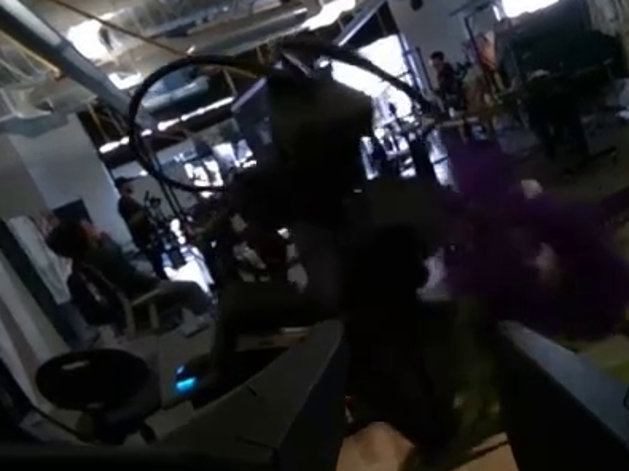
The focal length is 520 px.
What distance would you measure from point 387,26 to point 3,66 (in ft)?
10.986

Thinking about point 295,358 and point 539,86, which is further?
point 539,86

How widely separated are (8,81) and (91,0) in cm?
97.9

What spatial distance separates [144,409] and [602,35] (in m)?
5.109

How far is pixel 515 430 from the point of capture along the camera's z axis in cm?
9.1

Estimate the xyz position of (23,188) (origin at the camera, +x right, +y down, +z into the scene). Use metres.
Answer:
(-2.717, -0.436, 5.212)

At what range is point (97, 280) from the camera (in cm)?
328.5

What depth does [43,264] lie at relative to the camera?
5.254 m

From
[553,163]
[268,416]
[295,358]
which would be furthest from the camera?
[553,163]

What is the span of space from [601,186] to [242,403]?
4614 mm

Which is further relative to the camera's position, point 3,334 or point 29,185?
point 29,185

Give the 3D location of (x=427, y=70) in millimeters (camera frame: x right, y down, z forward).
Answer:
(1144, -1649, 5135)

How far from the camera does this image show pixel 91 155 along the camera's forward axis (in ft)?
17.656

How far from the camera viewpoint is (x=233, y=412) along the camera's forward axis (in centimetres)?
6.7

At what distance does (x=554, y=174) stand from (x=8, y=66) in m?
4.730

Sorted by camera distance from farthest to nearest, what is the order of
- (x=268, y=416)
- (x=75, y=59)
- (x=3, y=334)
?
1. (x=3, y=334)
2. (x=75, y=59)
3. (x=268, y=416)

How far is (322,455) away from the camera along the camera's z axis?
0.276 ft

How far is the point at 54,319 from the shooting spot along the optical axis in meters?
5.027

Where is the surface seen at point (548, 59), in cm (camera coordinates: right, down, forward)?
(222.0, -167.0, 471.4)

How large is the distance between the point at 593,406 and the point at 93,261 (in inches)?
133.26

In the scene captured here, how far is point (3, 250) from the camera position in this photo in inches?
196.95

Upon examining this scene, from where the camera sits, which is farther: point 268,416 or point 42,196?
point 42,196

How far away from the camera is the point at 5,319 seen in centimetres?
446.2
